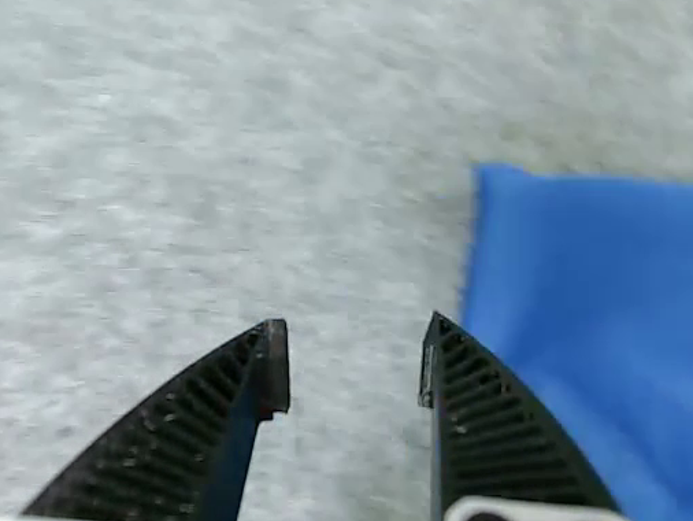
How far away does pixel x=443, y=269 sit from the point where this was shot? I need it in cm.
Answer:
Its depth is about 22.2cm.
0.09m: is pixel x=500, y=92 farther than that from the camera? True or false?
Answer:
True.
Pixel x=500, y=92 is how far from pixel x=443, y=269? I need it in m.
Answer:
Close to 0.065m.
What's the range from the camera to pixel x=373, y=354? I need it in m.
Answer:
It's 0.218m away.
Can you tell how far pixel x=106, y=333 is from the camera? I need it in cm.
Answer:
It's about 20.6cm away.
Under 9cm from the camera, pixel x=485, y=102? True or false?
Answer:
False.
